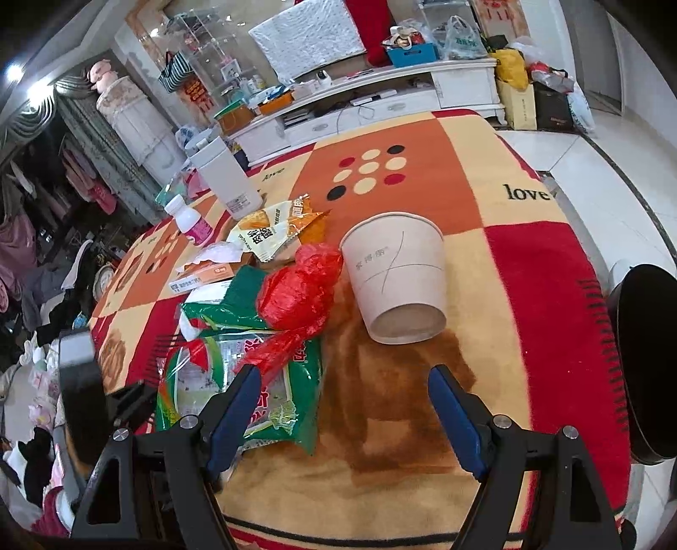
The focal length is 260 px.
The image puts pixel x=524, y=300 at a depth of 16.2 cm.
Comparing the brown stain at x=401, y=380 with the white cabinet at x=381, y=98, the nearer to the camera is the brown stain.
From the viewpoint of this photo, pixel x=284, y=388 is 17.2 cm away.
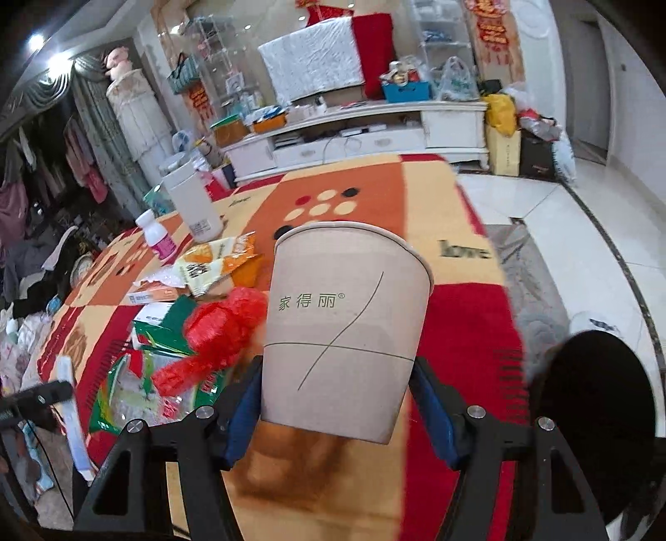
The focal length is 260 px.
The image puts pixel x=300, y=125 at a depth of 143.9 cm.
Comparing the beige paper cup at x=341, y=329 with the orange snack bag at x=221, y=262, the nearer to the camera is the beige paper cup.
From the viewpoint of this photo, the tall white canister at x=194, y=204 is 37.6 cm away.
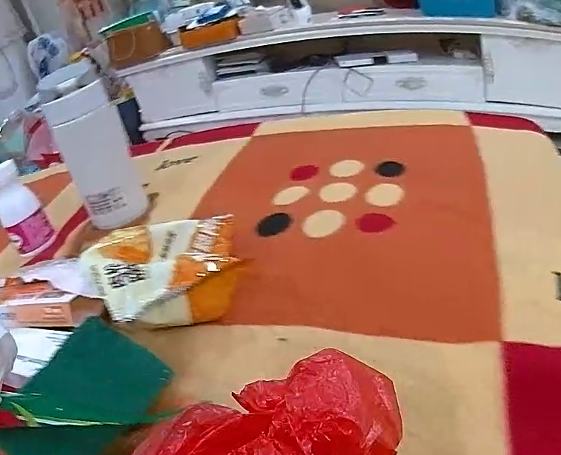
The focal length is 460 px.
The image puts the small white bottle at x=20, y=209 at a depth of 43.3 cm.
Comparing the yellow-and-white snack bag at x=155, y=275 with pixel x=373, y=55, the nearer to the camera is the yellow-and-white snack bag at x=155, y=275.
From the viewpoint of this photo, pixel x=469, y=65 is 153.5 cm away.
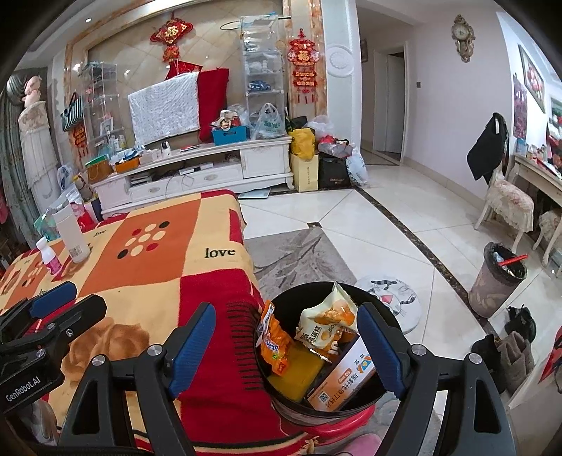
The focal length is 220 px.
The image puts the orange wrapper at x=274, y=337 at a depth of 30.3 cm.
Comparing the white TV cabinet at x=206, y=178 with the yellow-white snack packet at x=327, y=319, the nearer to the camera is the yellow-white snack packet.
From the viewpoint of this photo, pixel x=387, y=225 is 135.5 cm away.
